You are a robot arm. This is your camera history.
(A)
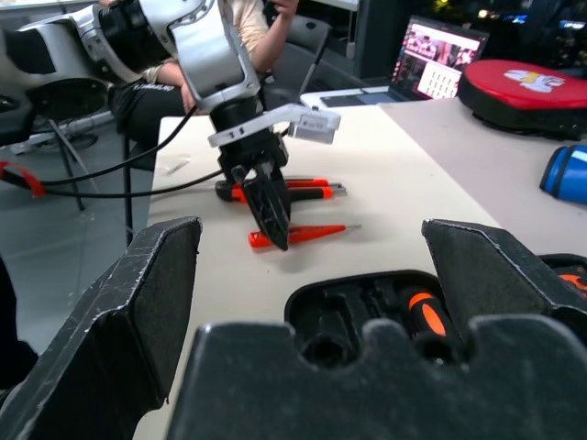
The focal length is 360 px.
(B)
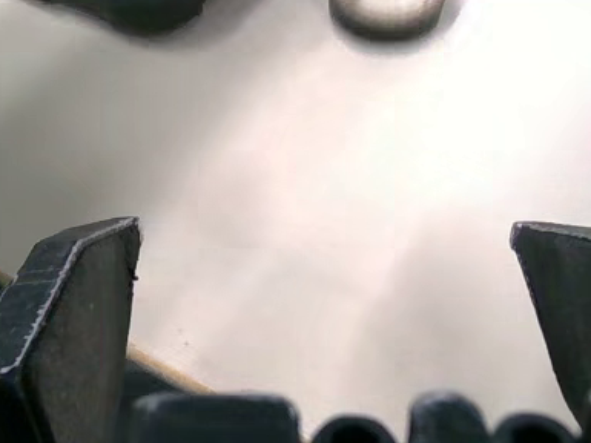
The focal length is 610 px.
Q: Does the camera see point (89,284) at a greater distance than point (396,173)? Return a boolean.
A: False
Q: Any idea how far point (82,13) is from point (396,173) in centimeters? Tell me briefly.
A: approx 15.5 centimeters
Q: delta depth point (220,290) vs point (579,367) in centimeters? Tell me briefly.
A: About 12.8 centimeters further away.
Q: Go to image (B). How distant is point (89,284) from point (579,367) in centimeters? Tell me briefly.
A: 6.7 centimeters
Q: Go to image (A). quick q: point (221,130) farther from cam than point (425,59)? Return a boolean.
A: False
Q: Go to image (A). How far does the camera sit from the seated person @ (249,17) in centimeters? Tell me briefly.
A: Depth: 116.1 centimeters.
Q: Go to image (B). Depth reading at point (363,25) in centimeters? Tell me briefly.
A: It's about 25.0 centimeters away.
